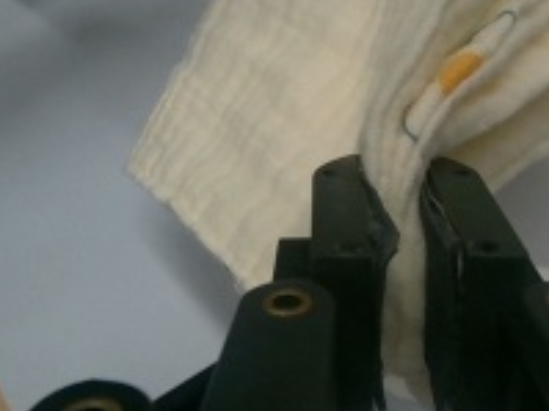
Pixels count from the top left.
**Question:** Let me know the depth of the surface at column 81, row 62.
**Answer:** The surface at column 81, row 62 has a depth from the camera of 0.311 meters.

**Question:** Is the surface at column 40, row 97 less than 0.2 meters from the camera?
**Answer:** nope

**Question:** Estimate the real-world distance between the surface at column 12, row 12 and the surface at column 34, row 293.
**Answer:** A string stretched from the surface at column 12, row 12 to the surface at column 34, row 293 would measure 0.198 meters.

